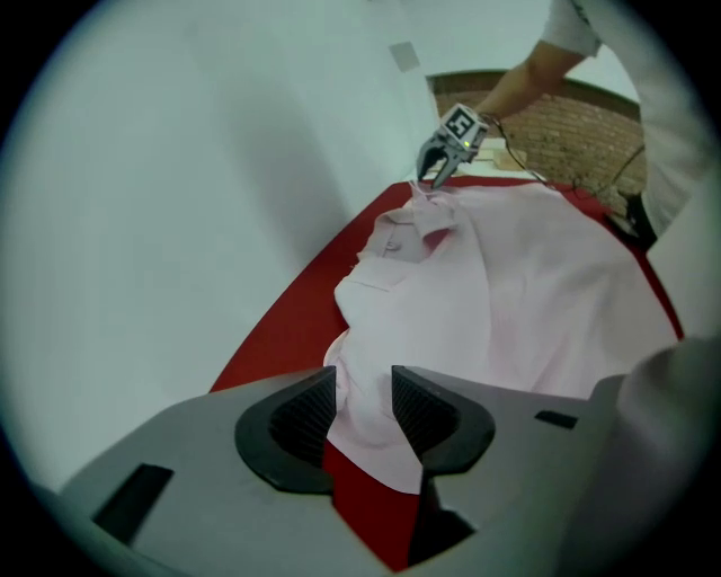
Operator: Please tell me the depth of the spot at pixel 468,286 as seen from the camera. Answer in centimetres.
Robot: 17.0
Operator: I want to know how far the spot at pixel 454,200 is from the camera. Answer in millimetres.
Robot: 343
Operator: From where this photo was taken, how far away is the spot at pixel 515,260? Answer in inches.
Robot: 7.4
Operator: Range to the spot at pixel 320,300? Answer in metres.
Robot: 0.260
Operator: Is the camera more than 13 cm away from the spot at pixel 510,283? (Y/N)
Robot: Y
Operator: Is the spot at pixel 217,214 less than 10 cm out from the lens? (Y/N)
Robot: N
